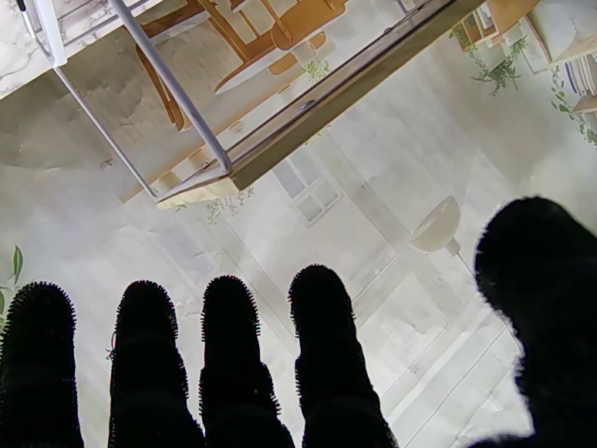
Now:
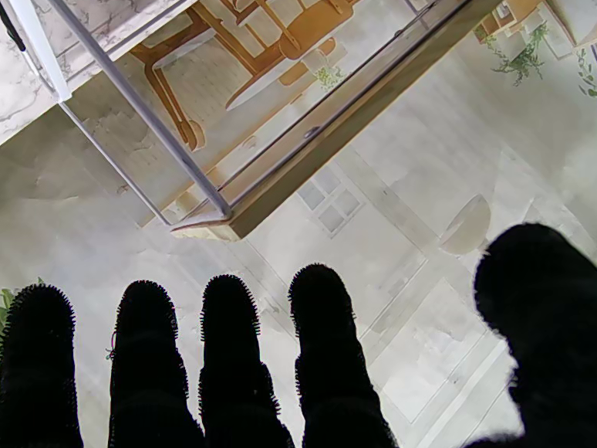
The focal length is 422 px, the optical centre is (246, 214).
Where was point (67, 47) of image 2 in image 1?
[65, 12]
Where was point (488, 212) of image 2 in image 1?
[458, 213]
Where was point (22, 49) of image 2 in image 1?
[22, 8]
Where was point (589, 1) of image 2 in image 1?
[567, 20]
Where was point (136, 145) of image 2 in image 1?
[123, 121]
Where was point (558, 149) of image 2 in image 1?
[527, 159]
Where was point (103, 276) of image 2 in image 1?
[82, 249]
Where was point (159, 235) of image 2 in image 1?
[140, 211]
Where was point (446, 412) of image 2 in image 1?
[405, 400]
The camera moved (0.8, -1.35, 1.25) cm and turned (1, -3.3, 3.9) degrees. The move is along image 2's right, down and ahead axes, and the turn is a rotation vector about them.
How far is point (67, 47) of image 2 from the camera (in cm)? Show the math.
Same point in image 1: (65, 12)
Lens distortion: small
Corrected for the turn = (65, 12) rotated by (-1, 3.3, -3.9) degrees = (82, 37)
Parallax in x = 82 - 67 = 15 px
Pixels from centre = 82 - 246 = -164 px
Depth = (focal length × move right - pixels from centre × move ahead) / parallax = (422 × 0.8 - (-164) × 1.25) / 15 = (337.6 - (-205)) / 15 = 542.6 / 15 = 36.2 cm
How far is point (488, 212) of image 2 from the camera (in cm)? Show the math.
Same point in image 1: (458, 213)
Lens distortion: small
Corrected for the turn = (458, 213) rotated by (-1, 3.3, -3.9) degrees = (489, 205)
Parallax in y = 205 - 212 = -7 px, too small to triangulate
Estimated depth ≈ 78.7 cm
